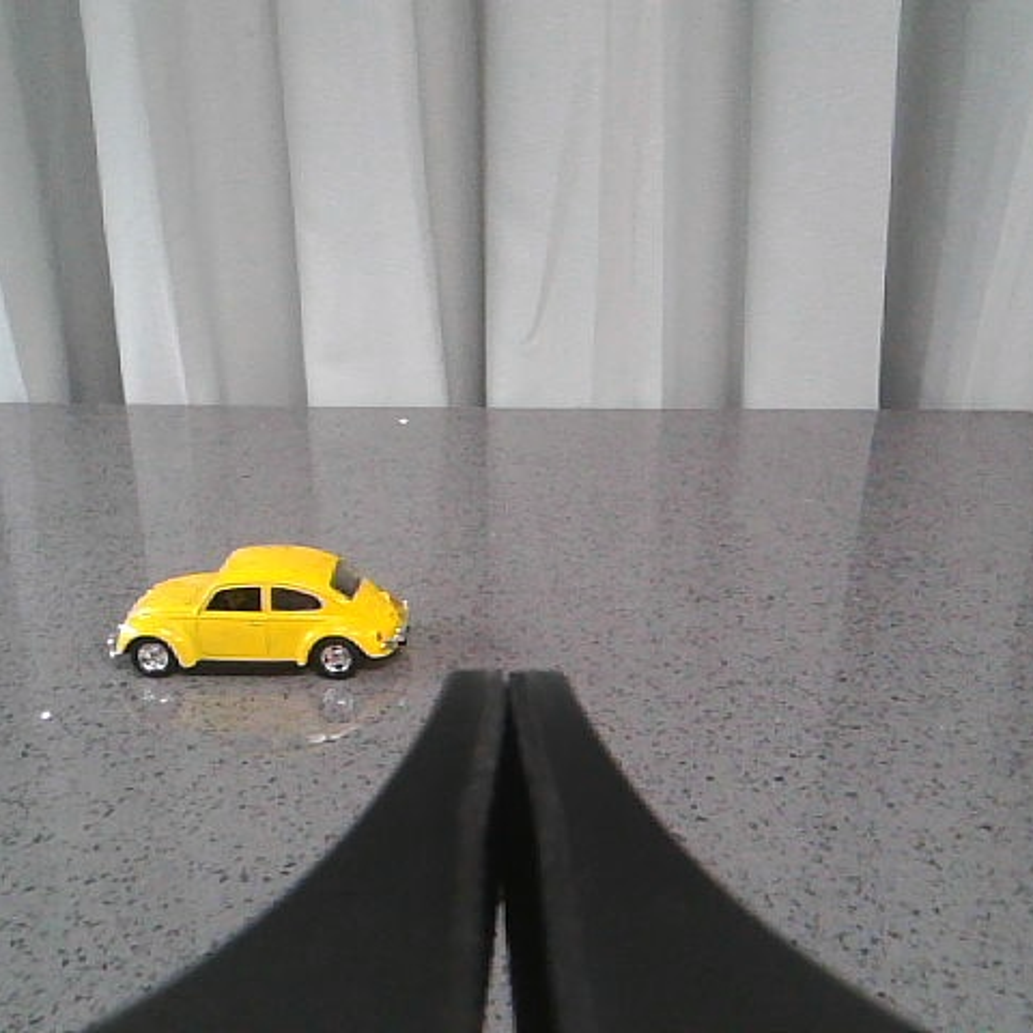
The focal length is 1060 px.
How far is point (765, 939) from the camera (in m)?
0.068
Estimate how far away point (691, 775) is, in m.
0.337
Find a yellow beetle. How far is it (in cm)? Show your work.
Position in the image: (293, 603)
Opposite edges: (132, 609), (408, 612)
Size in the image = √((408 − 132)² + (612 − 609)²) = 276 px
Actual size ≈ 10.3 cm
Depth = focal length × actual size ÷ size in the image = 1060 × 10.3 ÷ 276 = 39.6 cm
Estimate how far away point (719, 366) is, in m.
0.752
